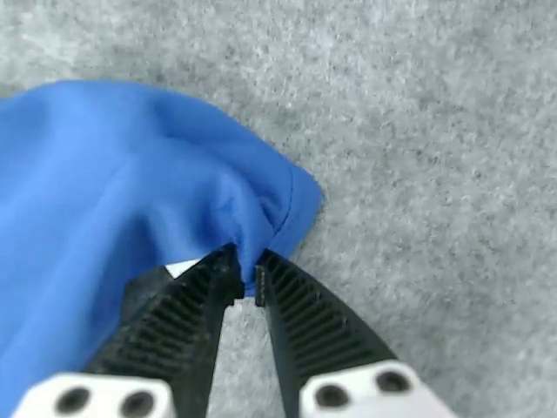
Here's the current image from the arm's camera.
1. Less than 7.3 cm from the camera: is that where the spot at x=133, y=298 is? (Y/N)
N
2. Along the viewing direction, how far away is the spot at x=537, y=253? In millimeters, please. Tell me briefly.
Relative to the camera, the spot at x=537, y=253 sits at a depth of 155 mm.
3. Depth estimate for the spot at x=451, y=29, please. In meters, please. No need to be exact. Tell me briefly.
Relative to the camera, the spot at x=451, y=29 sits at a depth of 0.14 m.
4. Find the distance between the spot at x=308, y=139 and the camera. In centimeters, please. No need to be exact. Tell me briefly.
In this image, the depth of the spot at x=308, y=139 is roughly 14 cm.
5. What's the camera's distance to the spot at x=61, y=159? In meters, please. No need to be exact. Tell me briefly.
The spot at x=61, y=159 appears at a camera distance of 0.12 m.
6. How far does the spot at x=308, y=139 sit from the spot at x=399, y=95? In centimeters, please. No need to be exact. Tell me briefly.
The real-world distance between the spot at x=399, y=95 and the spot at x=308, y=139 is approximately 4 cm.
